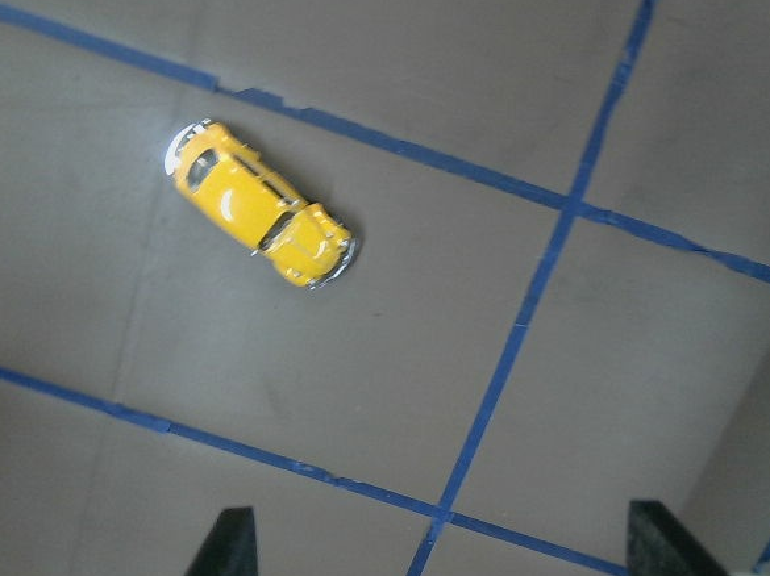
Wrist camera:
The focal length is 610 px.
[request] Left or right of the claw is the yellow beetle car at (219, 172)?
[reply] left
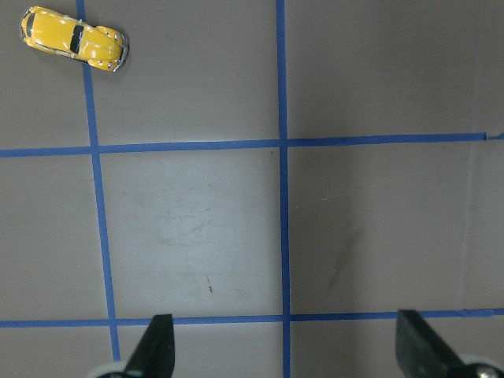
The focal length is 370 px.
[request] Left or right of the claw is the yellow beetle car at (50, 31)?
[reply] left
